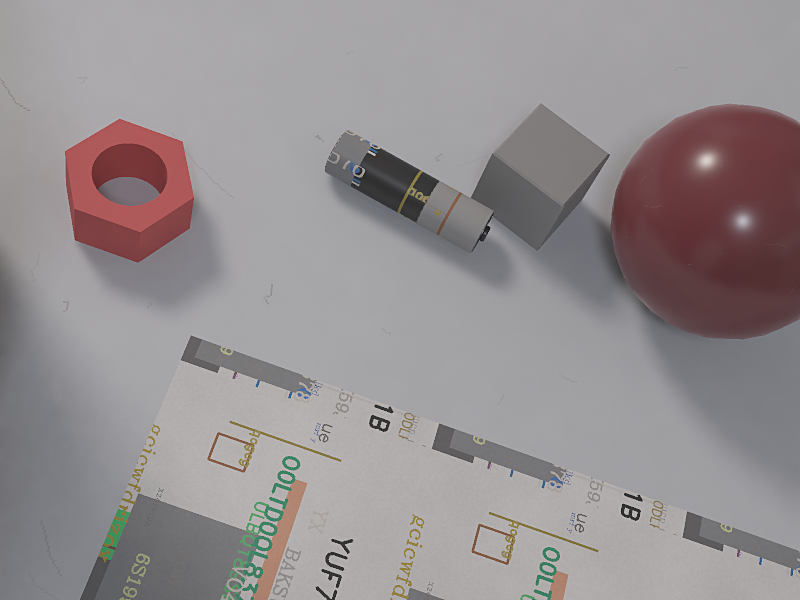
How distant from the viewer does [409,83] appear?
16.08 inches

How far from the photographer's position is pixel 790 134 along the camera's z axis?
0.344 metres

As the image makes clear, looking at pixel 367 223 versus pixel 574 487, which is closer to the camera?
pixel 574 487

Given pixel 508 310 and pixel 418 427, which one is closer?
pixel 418 427

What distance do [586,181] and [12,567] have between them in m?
0.188

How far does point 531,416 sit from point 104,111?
153mm

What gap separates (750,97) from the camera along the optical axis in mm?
437

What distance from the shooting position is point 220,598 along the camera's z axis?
0.319 meters

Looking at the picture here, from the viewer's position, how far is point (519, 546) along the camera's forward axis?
13.49 inches

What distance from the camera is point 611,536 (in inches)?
13.77

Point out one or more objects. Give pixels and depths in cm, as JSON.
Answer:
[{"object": "ball", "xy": [714, 222], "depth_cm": 33.6}, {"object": "nut", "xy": [135, 161], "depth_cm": 36.4}]

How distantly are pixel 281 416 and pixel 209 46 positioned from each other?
0.409ft

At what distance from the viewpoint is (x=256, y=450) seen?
1.114 ft

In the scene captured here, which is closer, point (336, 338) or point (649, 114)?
point (336, 338)

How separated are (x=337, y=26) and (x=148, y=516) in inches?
6.81

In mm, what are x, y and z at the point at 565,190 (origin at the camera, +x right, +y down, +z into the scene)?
(47, -31, 369)

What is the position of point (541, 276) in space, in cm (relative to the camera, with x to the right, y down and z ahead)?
(4.2, -0.7, 38.5)

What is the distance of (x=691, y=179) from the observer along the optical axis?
1.114ft
